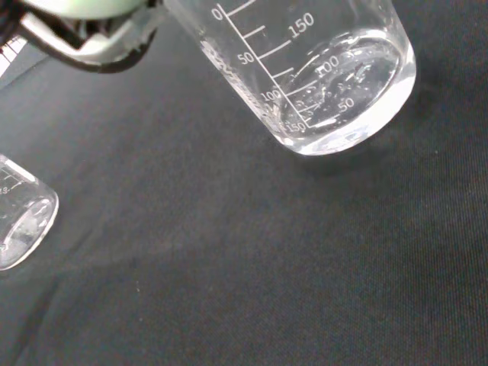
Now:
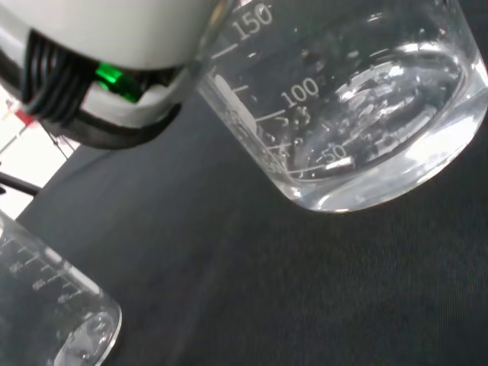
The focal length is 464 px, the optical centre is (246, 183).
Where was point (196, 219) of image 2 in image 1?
[121, 118]
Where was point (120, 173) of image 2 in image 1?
[58, 78]
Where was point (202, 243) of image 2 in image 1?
[125, 137]
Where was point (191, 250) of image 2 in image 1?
[116, 144]
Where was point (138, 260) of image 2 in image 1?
[73, 155]
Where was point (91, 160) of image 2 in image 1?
[32, 66]
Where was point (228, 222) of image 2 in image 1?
[147, 118]
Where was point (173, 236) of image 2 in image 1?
[102, 133]
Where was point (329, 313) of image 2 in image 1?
[210, 182]
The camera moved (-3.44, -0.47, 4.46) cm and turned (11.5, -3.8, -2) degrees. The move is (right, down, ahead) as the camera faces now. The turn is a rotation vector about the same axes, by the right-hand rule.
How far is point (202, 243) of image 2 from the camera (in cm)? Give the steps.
In image 1: (125, 137)
Lens distortion: small
Corrected for the turn = (125, 137) rotated by (-11.5, 3.8, 2) degrees = (158, 227)
Parallax in x = 158 - 202 = -44 px
Pixels from centre = 158 - 246 = -88 px
Depth = (focal length × move right - pixels from centre × move ahead) / parallax = (464 × (-3.44) - (-88) × 4.46) / (-44) = (-1596.16 - (-392.48)) / (-44) = -1203.68 / (-44) = 27.4 cm
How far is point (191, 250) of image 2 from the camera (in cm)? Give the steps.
In image 1: (116, 144)
Lens distortion: small
Corrected for the turn = (116, 144) rotated by (-11.5, 3.8, 2) degrees = (148, 233)
Parallax in x = 148 - 191 = -43 px
Pixels from centre = 148 - 246 = -98 px
Depth = (focal length × move right - pixels from centre × move ahead) / parallax = (464 × (-3.44) - (-98) × 4.46) / (-43) = (-1596.16 - (-437.08)) / (-43) = -1159.08 / (-43) = 27.0 cm
